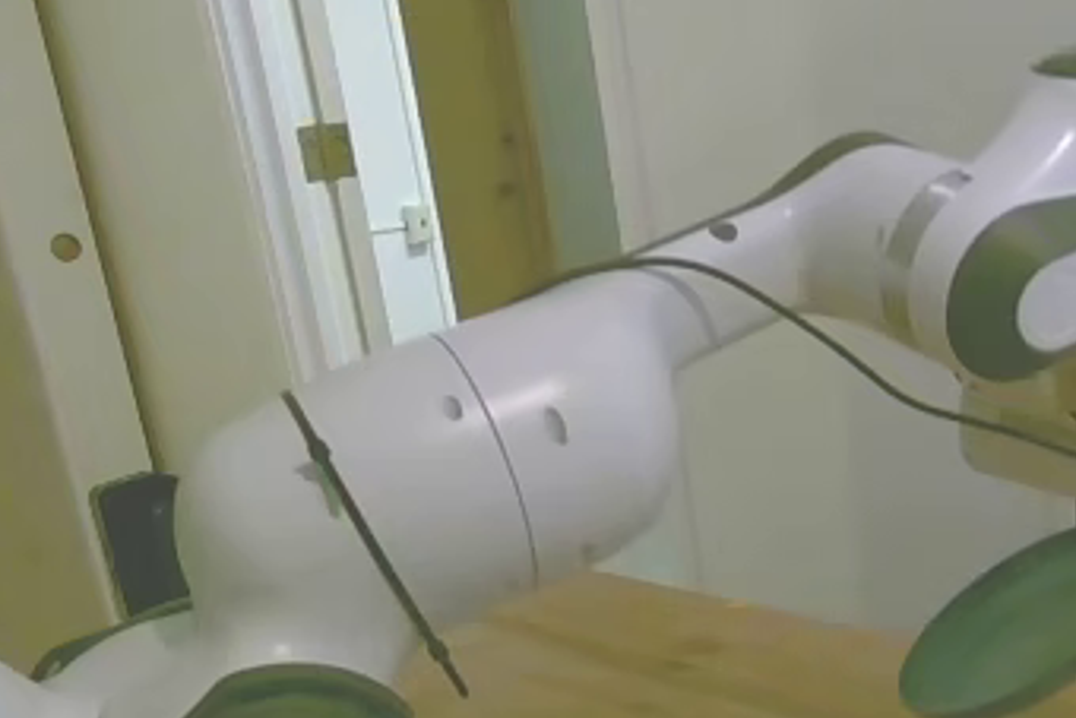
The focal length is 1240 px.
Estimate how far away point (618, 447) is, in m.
0.46
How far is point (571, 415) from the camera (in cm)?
44.6
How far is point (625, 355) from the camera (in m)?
0.47
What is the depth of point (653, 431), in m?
0.47
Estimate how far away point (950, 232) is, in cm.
54.7
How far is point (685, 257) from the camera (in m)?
0.59
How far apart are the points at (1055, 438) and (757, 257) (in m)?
0.21
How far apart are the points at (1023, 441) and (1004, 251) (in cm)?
21.0
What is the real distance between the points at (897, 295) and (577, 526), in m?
0.20
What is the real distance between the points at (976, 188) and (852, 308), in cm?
9.1
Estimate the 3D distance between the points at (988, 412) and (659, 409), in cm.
30.9
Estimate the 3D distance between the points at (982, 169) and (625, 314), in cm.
19.0
